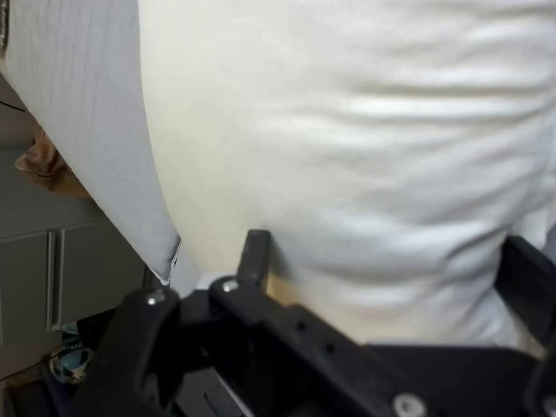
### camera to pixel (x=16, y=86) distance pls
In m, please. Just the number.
0.921

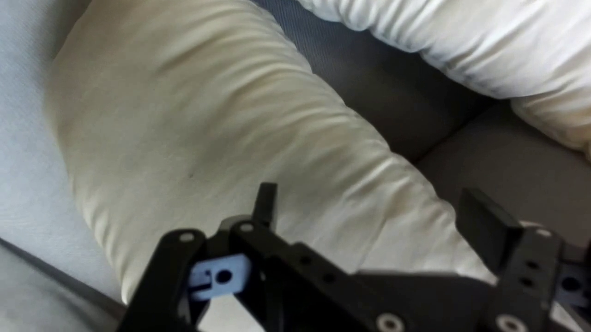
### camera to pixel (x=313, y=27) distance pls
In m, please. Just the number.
0.354

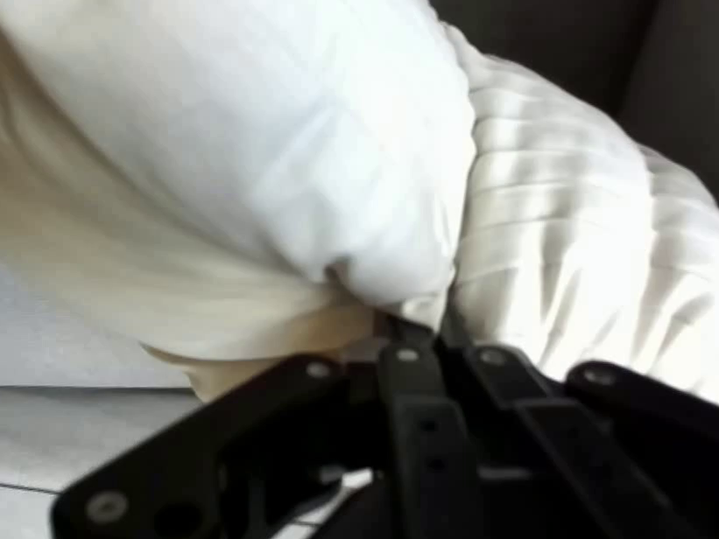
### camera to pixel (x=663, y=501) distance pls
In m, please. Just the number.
0.084

